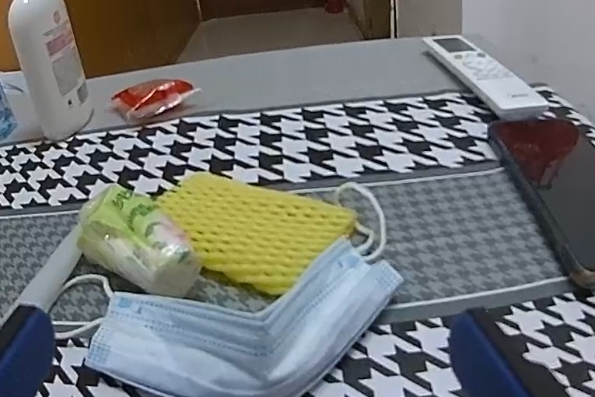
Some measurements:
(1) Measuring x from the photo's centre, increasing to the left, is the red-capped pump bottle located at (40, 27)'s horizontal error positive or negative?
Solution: positive
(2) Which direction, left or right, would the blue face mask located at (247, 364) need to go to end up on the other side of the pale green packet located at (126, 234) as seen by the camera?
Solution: left
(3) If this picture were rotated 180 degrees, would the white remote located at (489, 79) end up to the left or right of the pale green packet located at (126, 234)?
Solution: left
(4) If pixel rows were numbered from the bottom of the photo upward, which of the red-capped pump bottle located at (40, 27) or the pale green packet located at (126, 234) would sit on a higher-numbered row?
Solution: the red-capped pump bottle
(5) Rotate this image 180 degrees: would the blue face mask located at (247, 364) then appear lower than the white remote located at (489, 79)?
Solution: no
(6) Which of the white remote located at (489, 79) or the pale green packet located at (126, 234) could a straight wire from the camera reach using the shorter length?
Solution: the pale green packet
